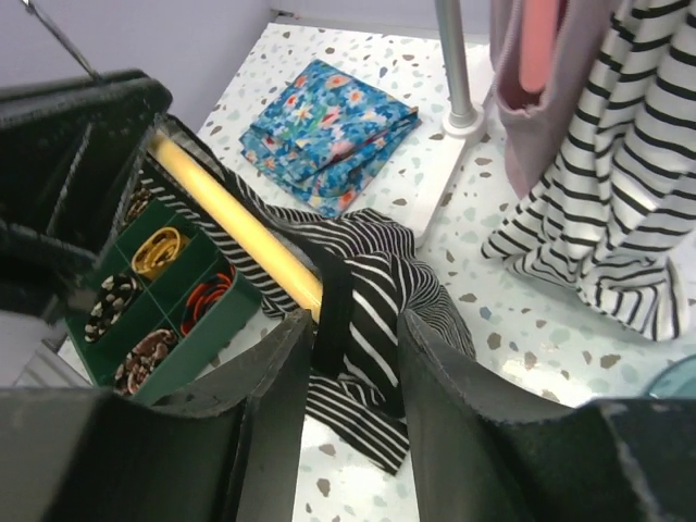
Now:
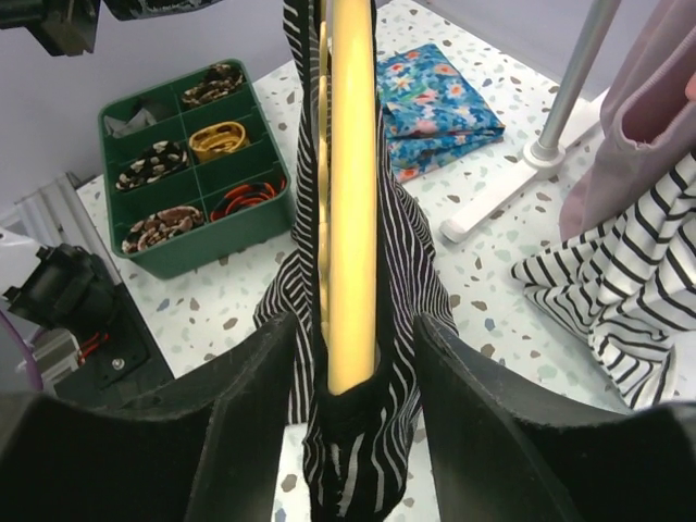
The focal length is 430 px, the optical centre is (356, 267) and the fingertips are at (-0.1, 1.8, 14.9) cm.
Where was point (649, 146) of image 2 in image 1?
[538, 108]
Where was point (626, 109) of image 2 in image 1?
[498, 85]
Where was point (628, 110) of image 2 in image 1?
[499, 86]
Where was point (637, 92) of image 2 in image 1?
[500, 66]
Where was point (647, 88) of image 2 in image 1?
[505, 61]
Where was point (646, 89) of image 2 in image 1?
[505, 62]
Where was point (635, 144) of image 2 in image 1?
[524, 111]
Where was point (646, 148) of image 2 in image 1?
[536, 111]
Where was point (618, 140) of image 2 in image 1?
[507, 114]
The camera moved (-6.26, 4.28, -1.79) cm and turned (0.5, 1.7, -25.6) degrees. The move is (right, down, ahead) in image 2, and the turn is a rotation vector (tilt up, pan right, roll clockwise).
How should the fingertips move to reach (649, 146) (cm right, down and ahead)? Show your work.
Match in image 1: (538, 108)
Lens distortion: small
With the camera's turn undone = (538, 108) rotated by (-0.5, -1.7, 25.6) degrees = (572, 204)
Parallax in x = 572 − 649 = -77 px
Pixels from centre = 572 − 356 = 216 px
Depth = (focal length × move right − pixels from centre × move ahead) / parallax = (430 × (-6.26) − 216 × (-1.79)) / (-77) = (-2691.8 − (-386.64)) / (-77) = -2305.16 / (-77) = 29.9 cm
Right of the camera ≈ 20.7 cm
Down from the camera ≈ -8.6 cm
From the fingertips = (right, down, depth) − fingertips = (20.7, -8.6, 29.9) − (-0.1, 1.8, 14.9) = (20.8, -10.4, 15.0) cm
Between the fingers? no
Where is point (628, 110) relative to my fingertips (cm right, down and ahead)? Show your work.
Match in image 1: (499, 86)
Lens distortion: small
With the camera's turn undone = (499, 86) rotated by (-0.5, -1.7, 25.6) degrees = (547, 168)
Parallax in x = 547 − 628 = -81 px
Pixels from centre = 547 − 356 = 191 px
Depth = (focal length × move right − pixels from centre × move ahead) / parallax = (430 × (-6.26) − 191 × (-1.79)) / (-81) = (-2691.8 − (-341.89)) / (-81) = -2349.91 / (-81) = 29.0 cm
Right of the camera ≈ 18.6 cm
Down from the camera ≈ -10.8 cm
From the fingertips = (right, down, depth) − fingertips = (18.6, -10.8, 29.0) − (-0.1, 1.8, 14.9) = (18.7, -12.6, 14.1) cm
Between the fingers? no
